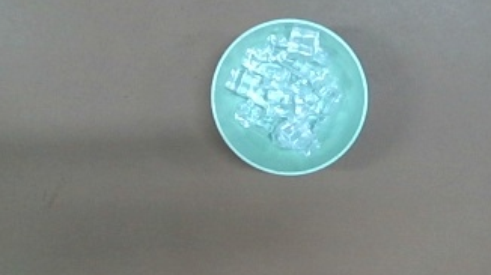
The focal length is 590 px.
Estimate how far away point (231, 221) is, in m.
0.576
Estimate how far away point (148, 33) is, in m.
0.549
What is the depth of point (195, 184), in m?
0.571
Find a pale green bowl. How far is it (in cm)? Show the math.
Position in the image: (232, 140)
Endpoints: (211, 96), (368, 96)
Span in the image = 368 − 211 = 157 px
Actual span ≈ 13.7 cm
Distance from the camera = focal length × actual span ÷ span in the image = 590 × 13.7 ÷ 157 = 51.5 cm
